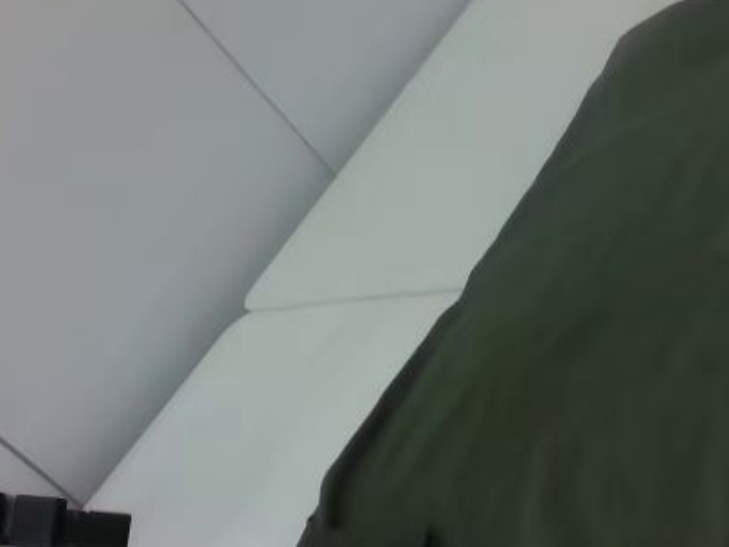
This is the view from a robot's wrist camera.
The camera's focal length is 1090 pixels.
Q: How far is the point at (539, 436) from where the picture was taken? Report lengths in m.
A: 0.52 m
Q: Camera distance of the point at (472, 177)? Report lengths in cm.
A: 80 cm
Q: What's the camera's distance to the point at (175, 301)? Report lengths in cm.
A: 95 cm
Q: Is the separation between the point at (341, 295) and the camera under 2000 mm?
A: yep
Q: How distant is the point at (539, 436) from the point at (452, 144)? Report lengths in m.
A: 0.39 m
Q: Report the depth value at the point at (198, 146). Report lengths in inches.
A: 38 in
